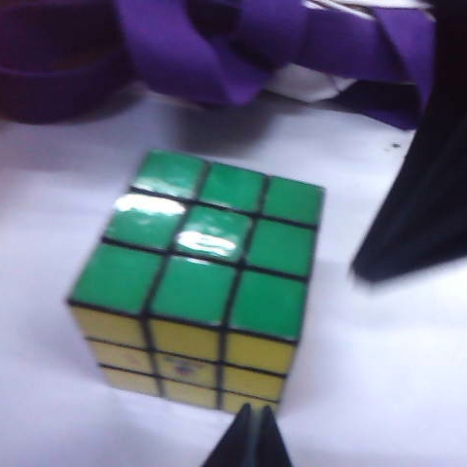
Sideways distance, fingertips to the purple fabric strap (m)? Use signs: + is right.
Answer:
-0.106
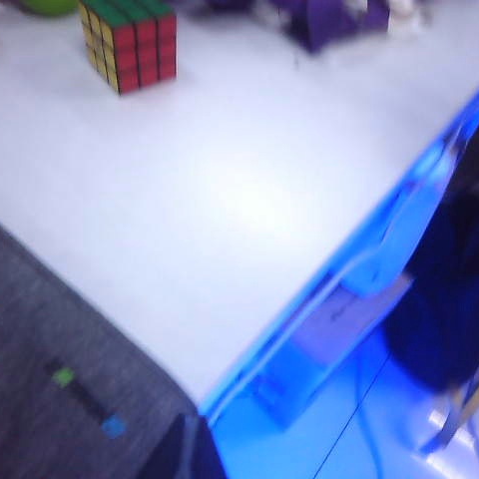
Sideways distance, fingertips to the cube @ (130, 34) (m)? Positive means right.
Answer:
-0.075
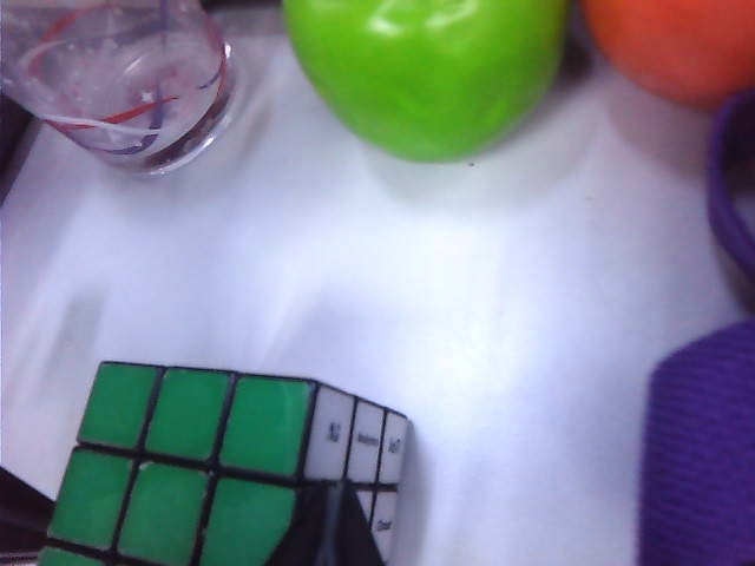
Sideways distance, fingertips to the cube @ (195, 465) (m)? Count right as positive.
Answer:
-0.027
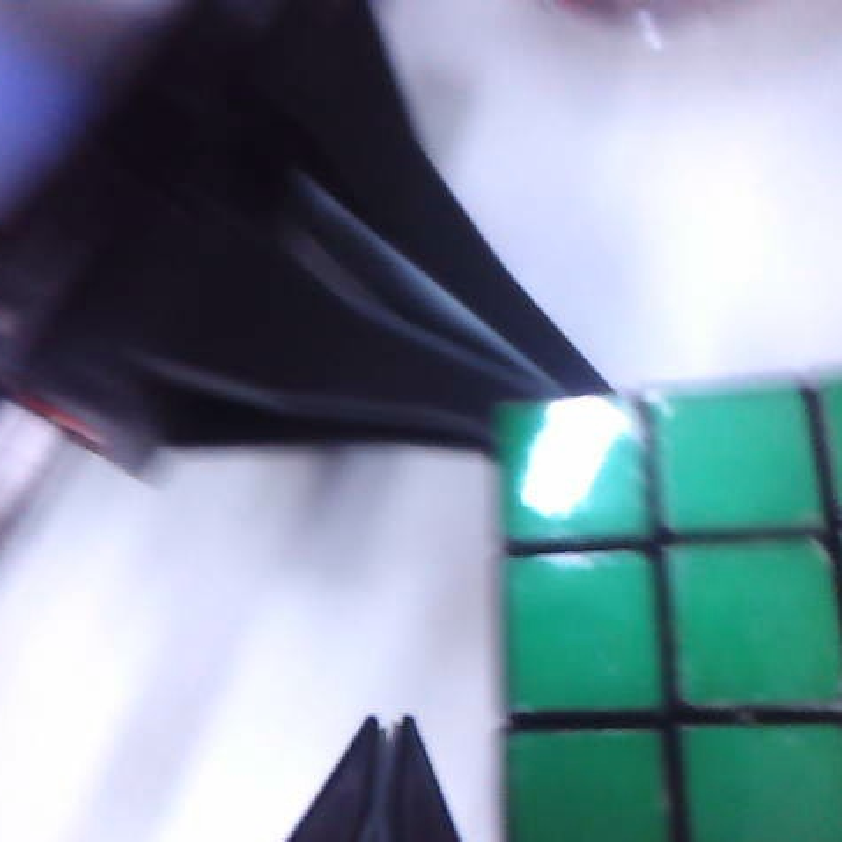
Sideways distance, fingertips to the cube @ (583, 652) (m)? Positive means right.
Answer:
0.023
